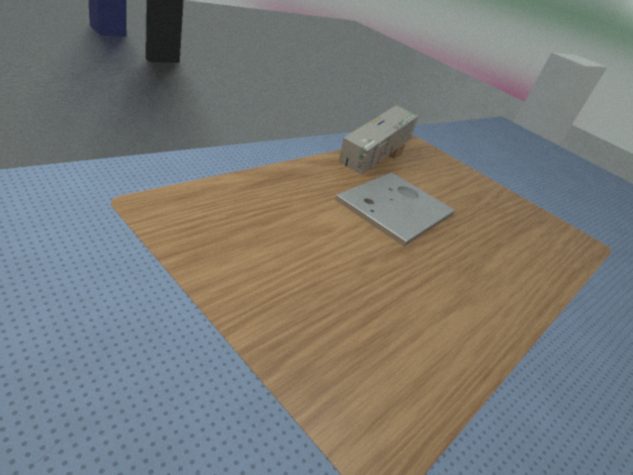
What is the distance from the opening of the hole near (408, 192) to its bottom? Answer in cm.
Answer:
0.6
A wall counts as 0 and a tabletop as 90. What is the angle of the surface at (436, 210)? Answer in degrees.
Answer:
90
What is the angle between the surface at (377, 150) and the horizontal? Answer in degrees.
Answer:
89
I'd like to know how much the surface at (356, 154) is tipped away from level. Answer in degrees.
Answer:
79
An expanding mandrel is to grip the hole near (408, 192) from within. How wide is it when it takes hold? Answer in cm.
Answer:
3.7
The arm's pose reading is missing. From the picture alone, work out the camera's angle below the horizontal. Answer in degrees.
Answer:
35
